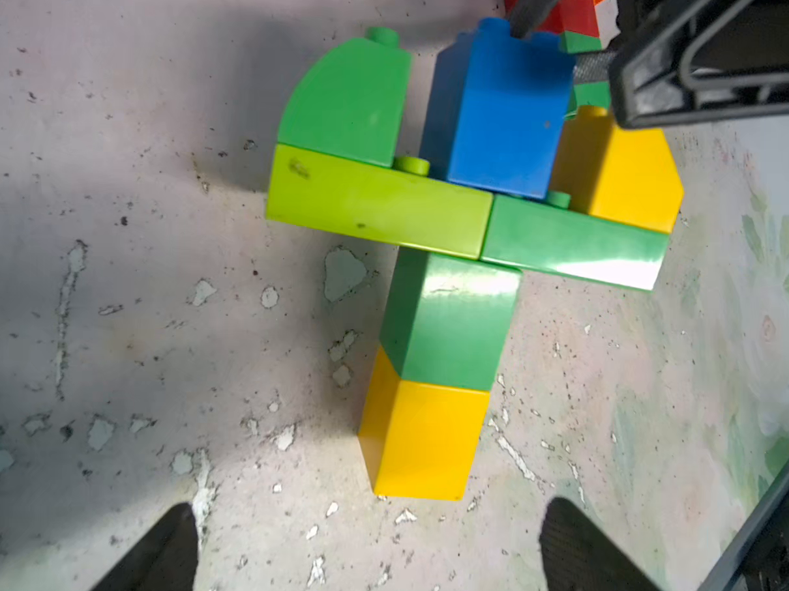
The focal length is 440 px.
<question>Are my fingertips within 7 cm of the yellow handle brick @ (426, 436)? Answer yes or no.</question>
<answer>yes</answer>
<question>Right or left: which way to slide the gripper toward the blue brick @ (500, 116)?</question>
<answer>right</answer>
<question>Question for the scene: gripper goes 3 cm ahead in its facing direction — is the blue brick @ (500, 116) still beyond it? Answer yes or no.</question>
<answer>yes</answer>
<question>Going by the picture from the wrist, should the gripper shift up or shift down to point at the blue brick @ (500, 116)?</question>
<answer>up</answer>
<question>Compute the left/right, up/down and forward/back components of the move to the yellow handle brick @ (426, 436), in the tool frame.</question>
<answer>right by 1.8 cm; down by 2.2 cm; forward by 3.8 cm</answer>
